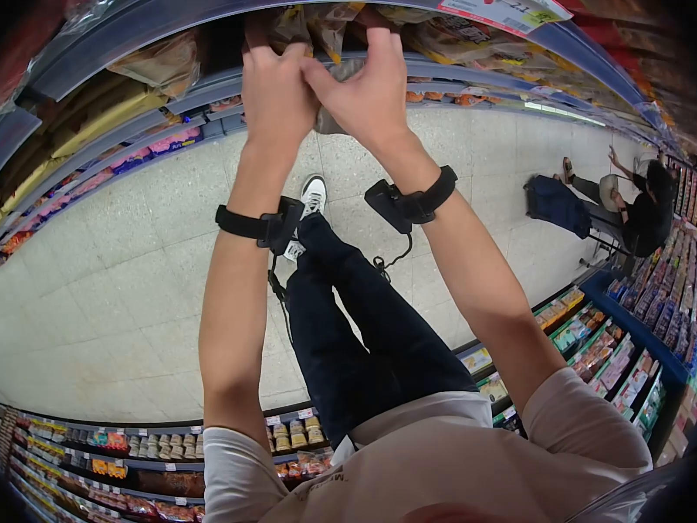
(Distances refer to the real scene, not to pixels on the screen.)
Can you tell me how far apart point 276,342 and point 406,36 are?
139.7 centimetres

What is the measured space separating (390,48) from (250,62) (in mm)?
149

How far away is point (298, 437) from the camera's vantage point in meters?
1.429

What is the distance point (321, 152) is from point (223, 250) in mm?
900

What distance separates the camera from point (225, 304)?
0.795ft

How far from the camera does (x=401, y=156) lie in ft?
0.802

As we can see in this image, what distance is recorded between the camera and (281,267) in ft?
4.062

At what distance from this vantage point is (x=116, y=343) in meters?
1.043

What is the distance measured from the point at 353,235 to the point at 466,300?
0.961 metres

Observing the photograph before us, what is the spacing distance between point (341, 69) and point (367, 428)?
0.553m

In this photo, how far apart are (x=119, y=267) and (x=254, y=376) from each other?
3.861 ft

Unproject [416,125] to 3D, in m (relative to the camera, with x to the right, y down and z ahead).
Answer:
(0.313, -0.625, 1.093)

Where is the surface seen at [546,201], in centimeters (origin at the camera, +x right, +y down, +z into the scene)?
(122.9, -36.9, 129.5)

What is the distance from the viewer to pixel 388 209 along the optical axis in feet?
1.030

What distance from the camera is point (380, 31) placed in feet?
0.586

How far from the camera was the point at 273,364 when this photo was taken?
1384mm

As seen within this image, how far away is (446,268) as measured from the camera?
30.1 cm

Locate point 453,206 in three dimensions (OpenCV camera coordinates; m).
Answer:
(0.109, -0.057, 0.259)
